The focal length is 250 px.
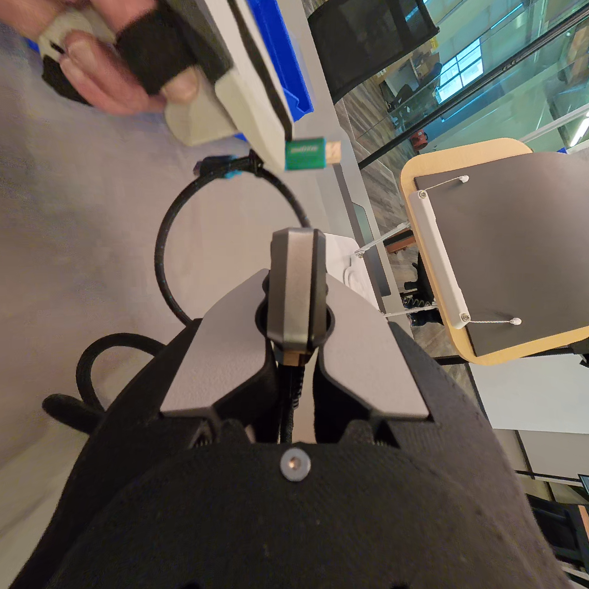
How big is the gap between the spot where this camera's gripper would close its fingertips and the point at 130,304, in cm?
15.5

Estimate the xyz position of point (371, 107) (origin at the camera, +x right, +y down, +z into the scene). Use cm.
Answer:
(134.3, -325.6, 430.3)

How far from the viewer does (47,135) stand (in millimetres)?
200

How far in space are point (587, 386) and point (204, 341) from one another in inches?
197.56

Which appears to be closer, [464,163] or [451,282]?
[451,282]

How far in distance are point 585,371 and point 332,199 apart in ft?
15.179

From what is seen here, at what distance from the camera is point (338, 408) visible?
0.070m

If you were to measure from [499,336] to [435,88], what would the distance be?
673.0 centimetres

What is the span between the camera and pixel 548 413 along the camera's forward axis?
3.444 m

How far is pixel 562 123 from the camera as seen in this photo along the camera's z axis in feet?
9.141

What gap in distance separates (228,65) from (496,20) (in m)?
7.325

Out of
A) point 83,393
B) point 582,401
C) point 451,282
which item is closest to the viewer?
point 83,393

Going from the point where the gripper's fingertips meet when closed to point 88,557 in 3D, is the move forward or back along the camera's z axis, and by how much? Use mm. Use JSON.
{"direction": "back", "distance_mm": 105}

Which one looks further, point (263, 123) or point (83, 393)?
point (83, 393)

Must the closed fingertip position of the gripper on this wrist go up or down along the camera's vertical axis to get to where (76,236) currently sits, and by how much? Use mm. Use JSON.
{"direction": "up", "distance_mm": 35}

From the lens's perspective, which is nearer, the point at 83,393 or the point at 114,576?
the point at 114,576

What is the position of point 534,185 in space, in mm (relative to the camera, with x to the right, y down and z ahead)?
(392, -178, 404)

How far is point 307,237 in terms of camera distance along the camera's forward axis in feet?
0.241

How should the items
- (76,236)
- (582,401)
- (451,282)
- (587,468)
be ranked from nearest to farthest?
(76,236) < (451,282) < (582,401) < (587,468)

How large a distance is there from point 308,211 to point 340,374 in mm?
433

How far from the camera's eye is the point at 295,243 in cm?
7.3

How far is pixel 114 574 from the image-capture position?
0.037 metres

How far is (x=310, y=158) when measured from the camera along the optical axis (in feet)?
0.517

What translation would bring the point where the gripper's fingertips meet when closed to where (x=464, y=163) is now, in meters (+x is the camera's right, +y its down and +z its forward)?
(0.278, -0.204, 0.261)

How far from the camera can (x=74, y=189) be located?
20.3 cm

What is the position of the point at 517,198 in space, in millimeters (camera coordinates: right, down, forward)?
(356, -154, 396)

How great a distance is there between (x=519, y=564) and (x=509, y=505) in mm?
11
